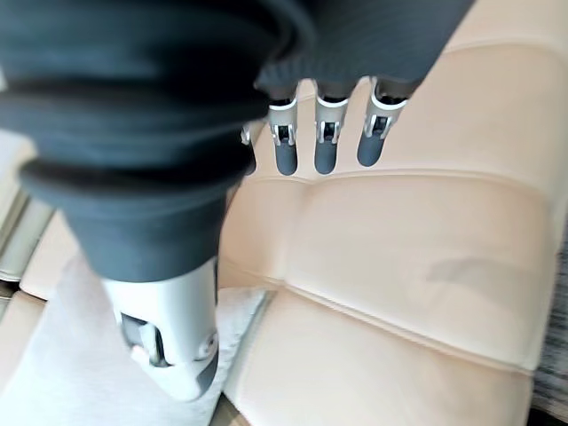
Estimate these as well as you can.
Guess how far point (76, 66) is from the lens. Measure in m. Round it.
0.04 m or so.
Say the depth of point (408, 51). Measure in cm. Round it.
The camera is 7 cm from point (408, 51).
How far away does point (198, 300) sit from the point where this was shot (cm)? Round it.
I'd say 7 cm.
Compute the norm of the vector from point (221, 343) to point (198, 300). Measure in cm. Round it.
Somewhere around 40 cm.
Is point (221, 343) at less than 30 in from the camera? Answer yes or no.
Yes.
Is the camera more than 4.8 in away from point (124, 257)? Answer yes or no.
No.
